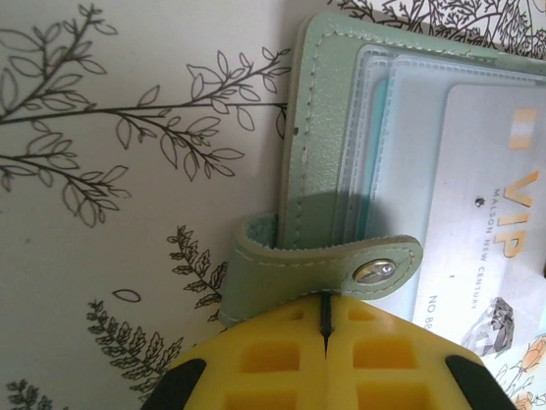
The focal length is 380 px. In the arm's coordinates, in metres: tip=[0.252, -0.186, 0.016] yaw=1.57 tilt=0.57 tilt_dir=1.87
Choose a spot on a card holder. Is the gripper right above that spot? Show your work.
Card holder: at (318, 115)
Spot straight below the gripper: (314, 304)
Error right in the image ≈ -0.002 m
Error up in the image ≈ 0.049 m
Image right, in the arm's axes = (cos(yaw), sin(yaw)) = (cos(1.57), sin(1.57)) = (0.001, 1.000)
Image up, in the arm's axes = (-sin(yaw), cos(yaw)) = (-1.000, 0.001)
Move = error right × image right + error up × image up = -0.002 × (0.001, 1.000) + 0.049 × (-1.000, 0.001) = (-0.049, -0.002) m
Target = tip + move = (0.252, -0.186) + (-0.049, -0.002) = (0.203, -0.188) m
Length of the move = √((-0.049)² + (-0.002)²) = 0.049 m
Lined up (within 0.02 m)? 0.049 ≥ 0.02, so no
